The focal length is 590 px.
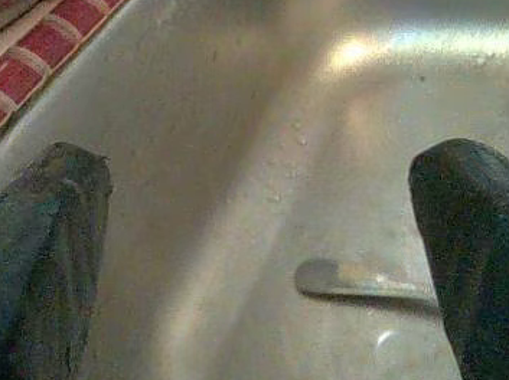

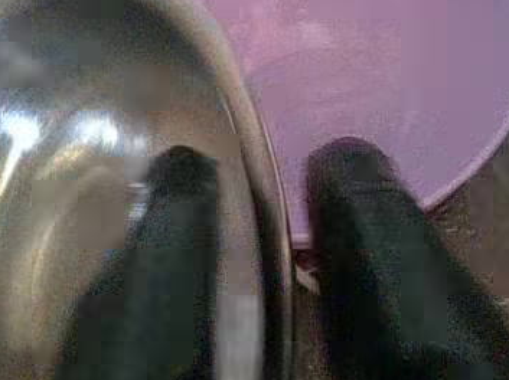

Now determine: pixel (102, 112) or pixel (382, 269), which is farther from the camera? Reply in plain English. Looks like pixel (102, 112).
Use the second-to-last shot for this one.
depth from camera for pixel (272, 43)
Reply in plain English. Roughly 0.298 m.
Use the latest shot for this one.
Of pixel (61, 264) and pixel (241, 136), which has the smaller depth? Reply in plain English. Pixel (241, 136) is closer to the camera.
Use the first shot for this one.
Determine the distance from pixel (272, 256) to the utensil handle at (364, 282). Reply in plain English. roughly 0.043 m
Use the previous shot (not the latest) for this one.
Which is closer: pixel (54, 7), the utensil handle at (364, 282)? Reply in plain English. Pixel (54, 7), it seems.
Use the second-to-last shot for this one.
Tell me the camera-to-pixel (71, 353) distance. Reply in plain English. The camera is 0.074 m from pixel (71, 353).
